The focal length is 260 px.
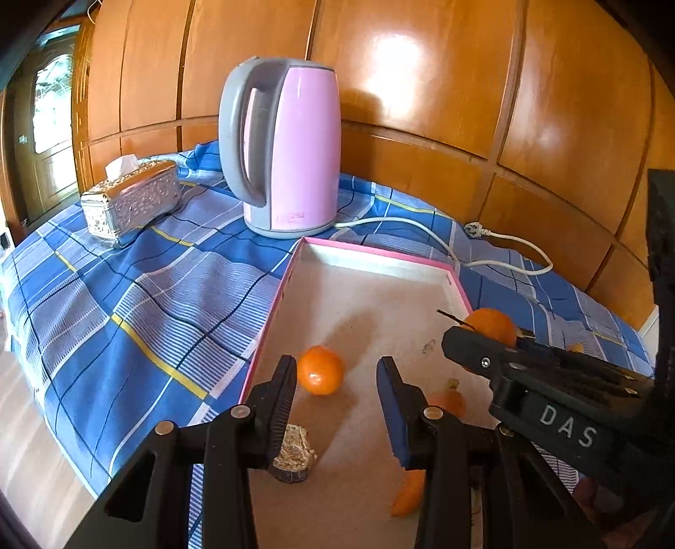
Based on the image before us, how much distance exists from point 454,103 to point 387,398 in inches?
19.43

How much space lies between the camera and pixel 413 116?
37.8 centimetres

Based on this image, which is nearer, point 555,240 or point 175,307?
point 175,307

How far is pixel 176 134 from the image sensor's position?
0.521 meters

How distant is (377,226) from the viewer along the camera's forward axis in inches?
15.75

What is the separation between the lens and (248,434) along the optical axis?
69 millimetres

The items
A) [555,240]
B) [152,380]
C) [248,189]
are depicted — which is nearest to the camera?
[152,380]

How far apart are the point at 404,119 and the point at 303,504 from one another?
54.3cm

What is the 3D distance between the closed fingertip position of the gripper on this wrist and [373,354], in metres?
0.094

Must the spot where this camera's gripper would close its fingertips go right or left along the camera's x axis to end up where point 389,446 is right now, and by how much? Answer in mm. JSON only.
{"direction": "right", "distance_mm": 38}

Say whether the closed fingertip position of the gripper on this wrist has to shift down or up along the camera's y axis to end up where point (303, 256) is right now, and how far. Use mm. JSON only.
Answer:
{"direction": "up", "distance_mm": 78}

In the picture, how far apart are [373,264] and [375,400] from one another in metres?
0.166

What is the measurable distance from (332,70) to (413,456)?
0.372 metres

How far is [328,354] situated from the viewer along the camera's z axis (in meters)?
0.167

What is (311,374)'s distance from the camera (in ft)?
0.525

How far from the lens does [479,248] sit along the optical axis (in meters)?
0.421

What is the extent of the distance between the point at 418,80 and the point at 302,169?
0.991ft

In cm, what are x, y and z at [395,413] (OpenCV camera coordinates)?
(2.1, 4.2, 8.2)

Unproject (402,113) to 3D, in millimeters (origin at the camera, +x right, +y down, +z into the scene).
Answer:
(124, -332, 380)

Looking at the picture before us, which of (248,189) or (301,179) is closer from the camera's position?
(248,189)

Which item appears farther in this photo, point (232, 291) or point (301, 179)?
point (301, 179)

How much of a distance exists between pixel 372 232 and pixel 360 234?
0.076ft

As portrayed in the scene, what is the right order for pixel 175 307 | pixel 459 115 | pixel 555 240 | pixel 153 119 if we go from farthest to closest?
pixel 153 119, pixel 555 240, pixel 459 115, pixel 175 307

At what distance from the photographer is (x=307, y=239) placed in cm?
29.3

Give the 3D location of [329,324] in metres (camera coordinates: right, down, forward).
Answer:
(-0.005, 0.028, 0.235)

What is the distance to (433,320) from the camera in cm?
26.0

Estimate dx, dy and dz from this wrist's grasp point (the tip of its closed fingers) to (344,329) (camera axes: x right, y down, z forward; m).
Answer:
(0.008, -0.003, 0.103)
